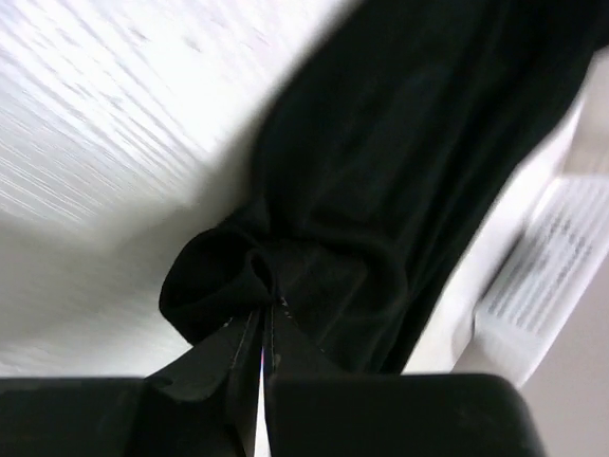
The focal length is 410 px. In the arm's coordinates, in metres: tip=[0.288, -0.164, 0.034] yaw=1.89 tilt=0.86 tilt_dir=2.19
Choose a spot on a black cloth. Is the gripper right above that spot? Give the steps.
Black cloth: at (388, 147)
Going straight down, the gripper lands at: (222, 279)
Offset right in the picture ≈ 0.108 m
Offset up in the picture ≈ 0.022 m
Picture right, in the arm's axes = (cos(yaw), sin(yaw)) = (cos(1.89), sin(1.89)) = (-0.314, 0.949)
Picture up, in the arm's axes = (-sin(yaw), cos(yaw)) = (-0.949, -0.314)
Move = offset right · picture right + offset up · picture up = 0.108 · (-0.314, 0.949) + 0.022 · (-0.949, -0.314) = (-0.055, 0.096) m
Target = tip + move = (0.288, -0.164) + (-0.055, 0.096) = (0.233, -0.068) m
Length of the move = √((-0.055)² + 0.096²) = 0.111 m
Lined up (within 0.02 m)? 0.111 ≥ 0.02, so no
